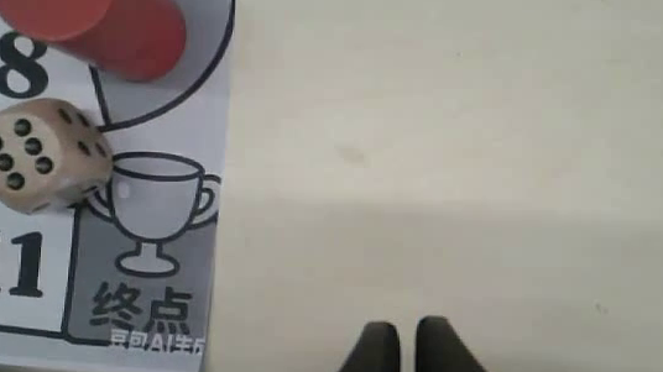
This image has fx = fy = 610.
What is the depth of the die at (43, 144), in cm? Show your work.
True span ≈ 3.2 cm
Endpoints: (34, 101), (57, 204)
Span in pixels = sqrt((57 - 34)^2 + (204 - 101)^2) = 106 px
Distance = focal length * true span / span in pixels = 610 * 3.2 / 106 = 18.4 cm
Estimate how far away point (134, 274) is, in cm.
21.5
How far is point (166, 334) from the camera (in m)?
0.215
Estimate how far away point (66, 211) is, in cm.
21.5
